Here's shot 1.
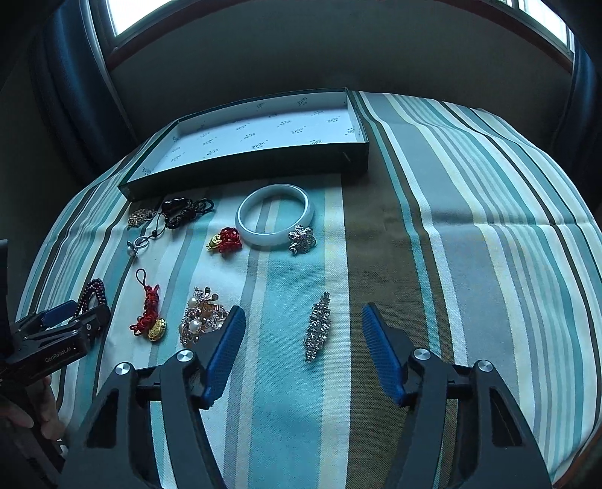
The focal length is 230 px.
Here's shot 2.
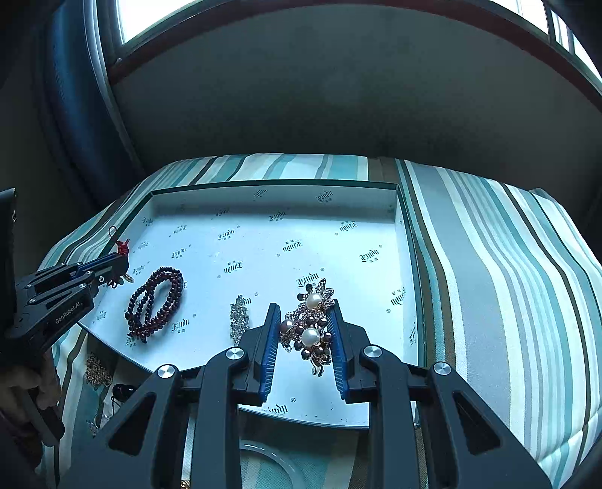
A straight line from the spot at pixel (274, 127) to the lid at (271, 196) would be forty-three centimetres long.
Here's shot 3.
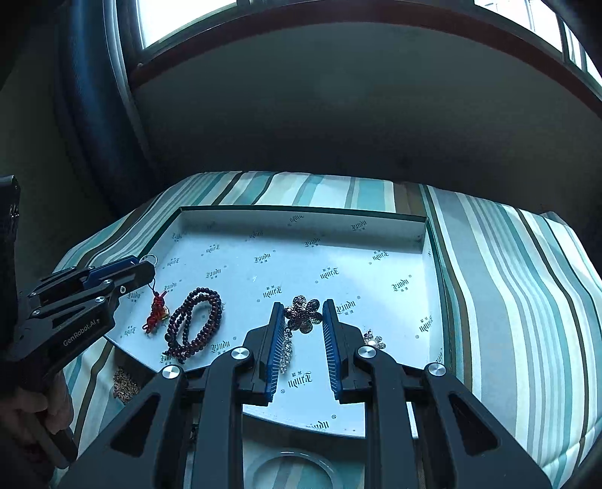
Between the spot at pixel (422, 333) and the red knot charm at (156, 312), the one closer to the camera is the spot at pixel (422, 333).
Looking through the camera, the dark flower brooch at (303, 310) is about twelve centimetres away.
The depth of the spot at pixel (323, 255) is twenty-five centimetres.
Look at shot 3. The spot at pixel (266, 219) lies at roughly twenty-eight centimetres from the camera.
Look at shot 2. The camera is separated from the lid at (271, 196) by twenty-five centimetres.
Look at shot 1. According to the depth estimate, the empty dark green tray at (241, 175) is twenty-three centimetres from the camera.
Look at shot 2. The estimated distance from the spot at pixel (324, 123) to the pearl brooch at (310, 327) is fifty-seven centimetres.
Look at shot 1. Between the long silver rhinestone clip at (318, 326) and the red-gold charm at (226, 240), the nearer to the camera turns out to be the long silver rhinestone clip.
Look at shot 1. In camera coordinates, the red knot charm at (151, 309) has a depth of fifteen centimetres.
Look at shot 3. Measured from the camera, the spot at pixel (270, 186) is thirty-nine centimetres away.
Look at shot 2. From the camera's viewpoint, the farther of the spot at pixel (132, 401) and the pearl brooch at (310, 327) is the pearl brooch at (310, 327).
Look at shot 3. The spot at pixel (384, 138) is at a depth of fifty-two centimetres.
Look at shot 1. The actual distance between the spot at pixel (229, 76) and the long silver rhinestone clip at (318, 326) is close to eighty-three centimetres.
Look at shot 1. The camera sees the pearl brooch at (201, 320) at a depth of thirteen centimetres.
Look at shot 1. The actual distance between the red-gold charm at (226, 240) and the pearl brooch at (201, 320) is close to seven centimetres.
